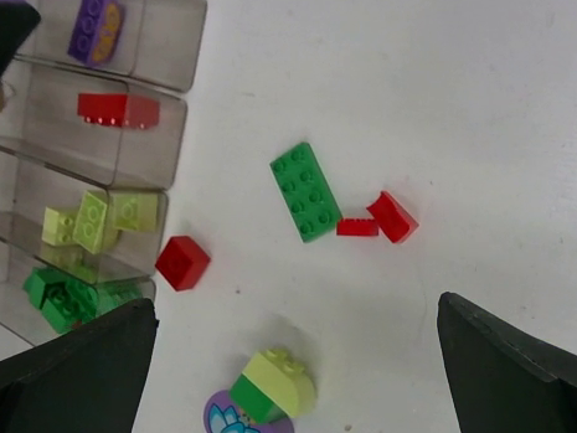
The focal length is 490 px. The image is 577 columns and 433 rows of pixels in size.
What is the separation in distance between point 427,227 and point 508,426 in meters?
0.219

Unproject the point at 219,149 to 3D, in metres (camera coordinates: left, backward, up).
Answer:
(0.054, -0.390, 0.052)

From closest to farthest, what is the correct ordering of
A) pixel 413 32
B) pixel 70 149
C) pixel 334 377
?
pixel 413 32 < pixel 334 377 < pixel 70 149

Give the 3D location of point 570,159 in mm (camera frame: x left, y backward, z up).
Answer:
(-154, -261, 31)

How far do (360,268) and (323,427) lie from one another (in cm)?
12.0

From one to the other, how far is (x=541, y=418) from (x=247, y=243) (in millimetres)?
308

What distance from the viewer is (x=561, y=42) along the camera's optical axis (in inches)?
10.38

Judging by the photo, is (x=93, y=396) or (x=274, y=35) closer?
(x=93, y=396)

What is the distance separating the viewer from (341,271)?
1.098ft

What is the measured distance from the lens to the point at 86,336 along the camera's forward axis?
0.361 feet

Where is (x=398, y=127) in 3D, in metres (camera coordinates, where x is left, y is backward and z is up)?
(-0.071, -0.313, 0.057)

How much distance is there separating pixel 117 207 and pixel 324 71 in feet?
0.606

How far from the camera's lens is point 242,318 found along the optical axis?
1.248 ft

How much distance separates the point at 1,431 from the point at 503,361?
0.294 ft

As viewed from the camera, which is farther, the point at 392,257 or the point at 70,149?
the point at 70,149

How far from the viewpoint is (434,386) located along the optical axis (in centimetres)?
30.1

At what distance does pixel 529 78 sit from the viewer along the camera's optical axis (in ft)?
0.893

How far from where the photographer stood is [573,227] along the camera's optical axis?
0.853ft

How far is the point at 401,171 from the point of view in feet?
1.024

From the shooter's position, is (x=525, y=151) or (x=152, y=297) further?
(x=152, y=297)

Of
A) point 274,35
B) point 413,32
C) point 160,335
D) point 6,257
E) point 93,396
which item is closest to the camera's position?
point 93,396

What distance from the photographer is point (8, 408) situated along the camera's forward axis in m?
0.079

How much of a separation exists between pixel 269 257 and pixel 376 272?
3.35 inches
